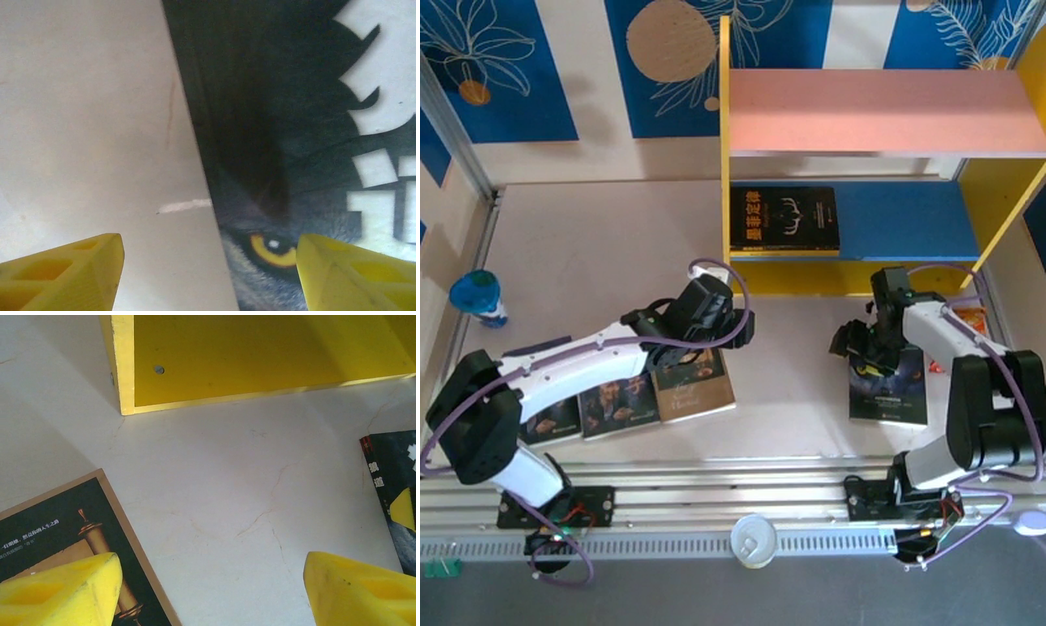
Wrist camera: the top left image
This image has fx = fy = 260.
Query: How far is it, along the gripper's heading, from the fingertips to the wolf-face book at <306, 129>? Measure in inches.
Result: ~0.4 in.
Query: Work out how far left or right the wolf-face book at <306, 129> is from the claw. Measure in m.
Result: Right: 0.031 m.
